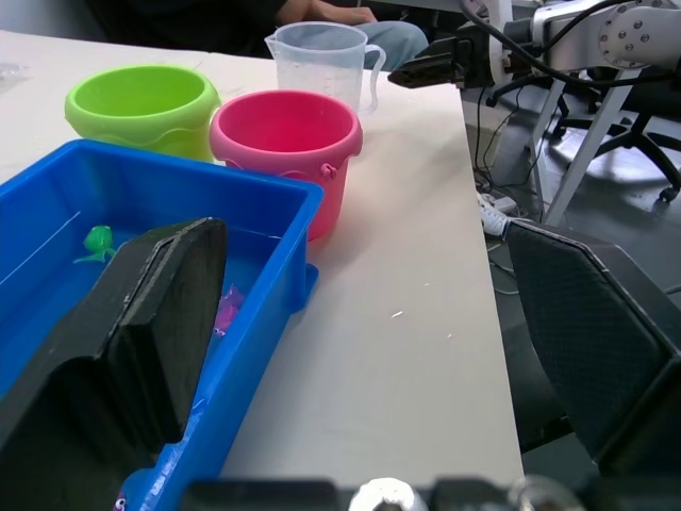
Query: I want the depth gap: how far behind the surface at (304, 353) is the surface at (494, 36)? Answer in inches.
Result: 3.8
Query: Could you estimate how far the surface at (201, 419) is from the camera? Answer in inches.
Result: 6.1
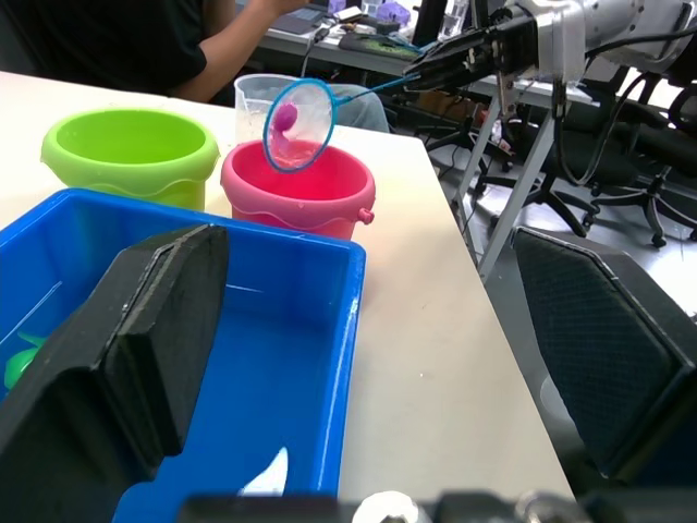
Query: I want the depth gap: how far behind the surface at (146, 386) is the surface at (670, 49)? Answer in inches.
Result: 11.6
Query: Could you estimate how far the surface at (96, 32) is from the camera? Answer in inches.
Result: 32.2
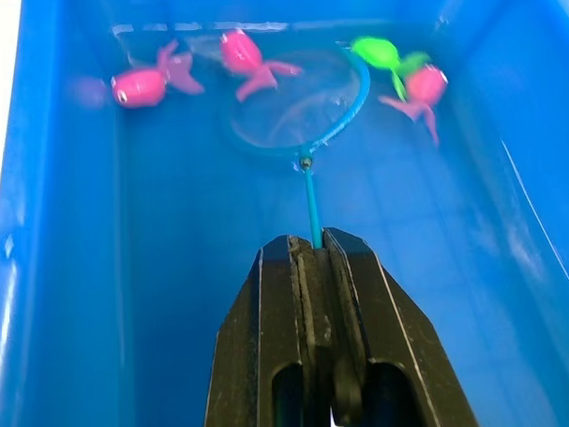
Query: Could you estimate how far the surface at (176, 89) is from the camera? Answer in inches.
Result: 7.2
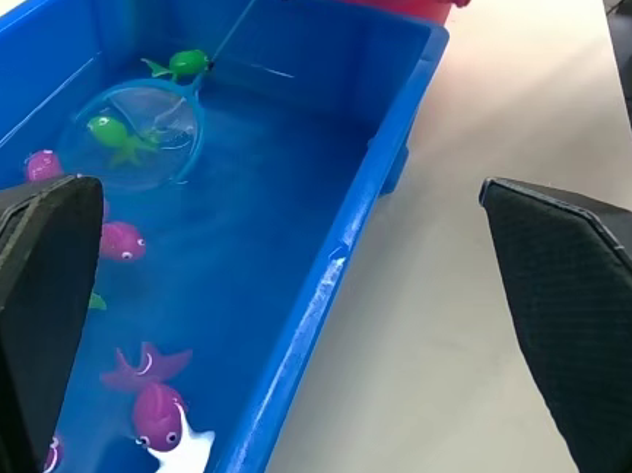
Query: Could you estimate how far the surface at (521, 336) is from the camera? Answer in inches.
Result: 3.6
